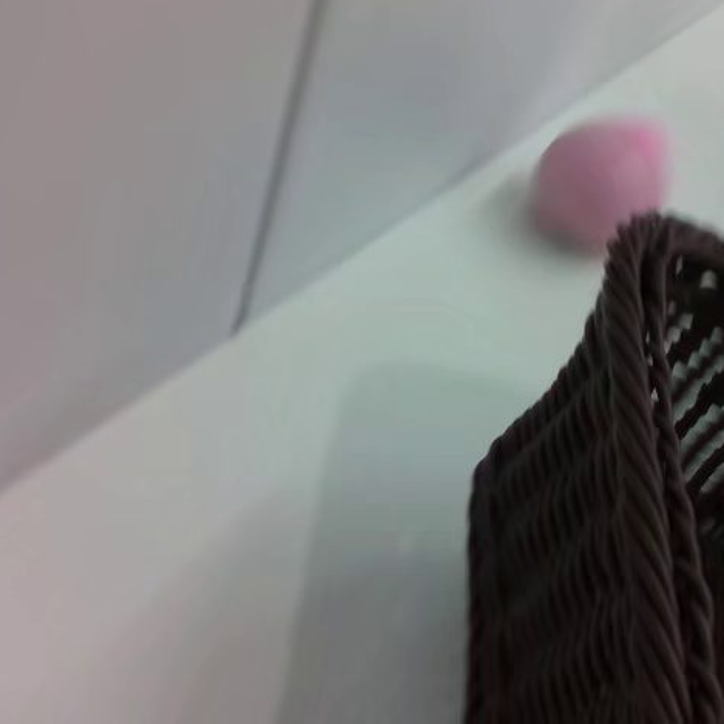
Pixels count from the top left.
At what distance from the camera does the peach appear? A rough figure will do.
About 45 cm
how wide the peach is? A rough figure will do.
About 7 cm
